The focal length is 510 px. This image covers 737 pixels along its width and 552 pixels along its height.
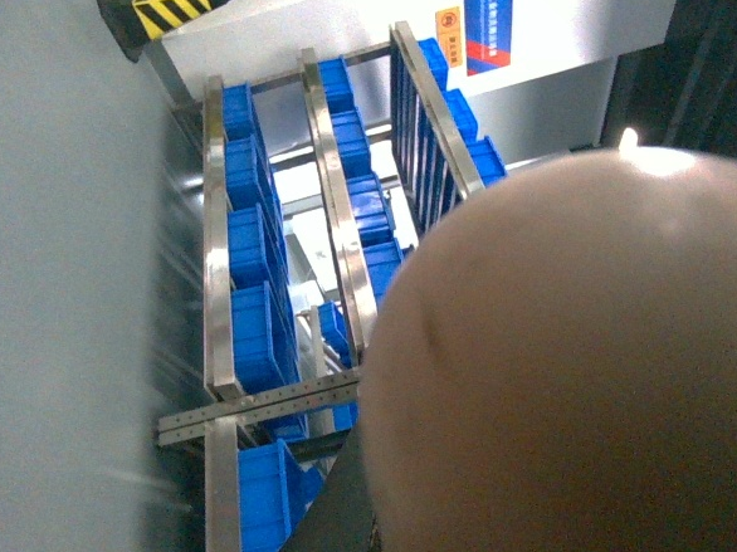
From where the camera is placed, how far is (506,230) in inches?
2.79

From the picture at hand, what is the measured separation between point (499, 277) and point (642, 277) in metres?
0.02

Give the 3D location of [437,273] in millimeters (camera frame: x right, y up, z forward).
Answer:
(10, 0, 75)

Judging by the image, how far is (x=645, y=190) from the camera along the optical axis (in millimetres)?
67

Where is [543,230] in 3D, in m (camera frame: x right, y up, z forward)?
(0.024, 0.006, 0.068)

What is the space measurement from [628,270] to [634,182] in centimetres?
1.5

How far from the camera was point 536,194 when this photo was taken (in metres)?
0.07

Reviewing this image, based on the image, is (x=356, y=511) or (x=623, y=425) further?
(x=356, y=511)

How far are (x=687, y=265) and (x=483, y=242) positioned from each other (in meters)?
0.03

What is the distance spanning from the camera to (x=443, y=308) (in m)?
0.07

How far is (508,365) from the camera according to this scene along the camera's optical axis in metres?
0.06

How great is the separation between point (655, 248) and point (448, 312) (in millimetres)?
27

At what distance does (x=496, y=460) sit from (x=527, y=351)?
1.4 cm

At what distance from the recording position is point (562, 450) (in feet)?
0.19

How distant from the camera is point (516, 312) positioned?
0.211 ft

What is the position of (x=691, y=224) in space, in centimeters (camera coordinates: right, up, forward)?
(4.1, 0.7, 6.2)

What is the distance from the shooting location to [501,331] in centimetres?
6.4

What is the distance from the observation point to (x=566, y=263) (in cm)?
6.4

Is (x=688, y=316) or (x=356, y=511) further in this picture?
(x=356, y=511)
